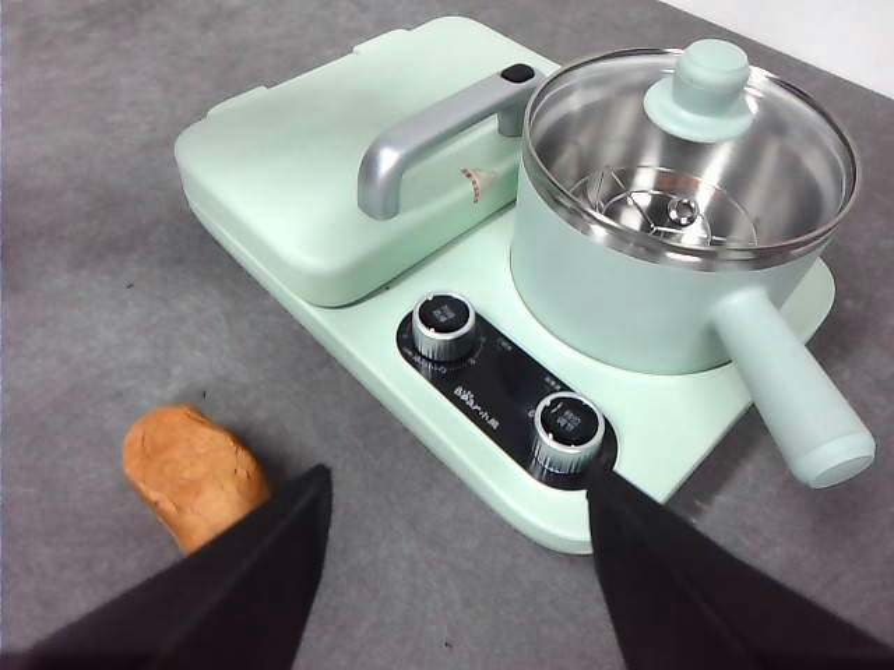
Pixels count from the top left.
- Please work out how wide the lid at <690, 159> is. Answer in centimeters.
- It measures about 9.8 centimeters.
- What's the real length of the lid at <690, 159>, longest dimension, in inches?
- It comes to about 6.1 inches.
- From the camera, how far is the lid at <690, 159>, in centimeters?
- About 33.4 centimeters.
